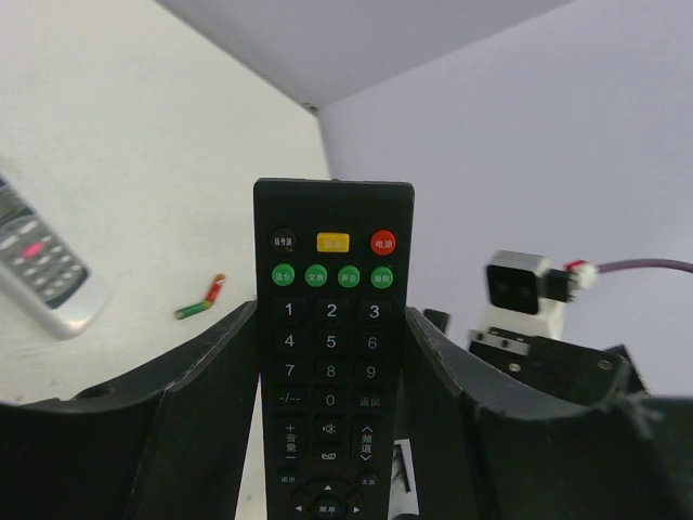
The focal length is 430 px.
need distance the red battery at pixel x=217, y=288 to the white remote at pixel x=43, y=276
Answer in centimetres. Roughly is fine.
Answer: Roughly 19 cm.
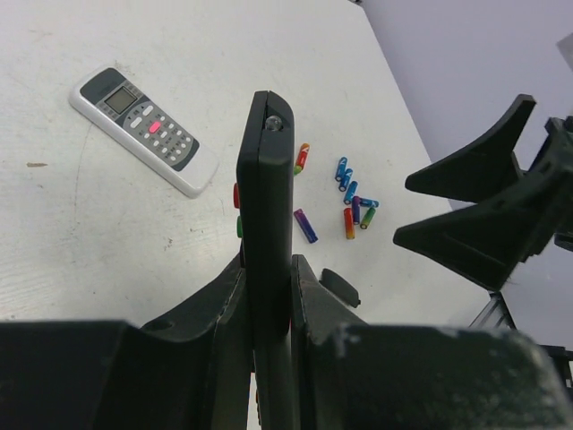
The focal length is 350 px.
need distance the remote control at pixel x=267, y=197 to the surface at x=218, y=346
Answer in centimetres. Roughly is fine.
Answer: Roughly 4 cm.
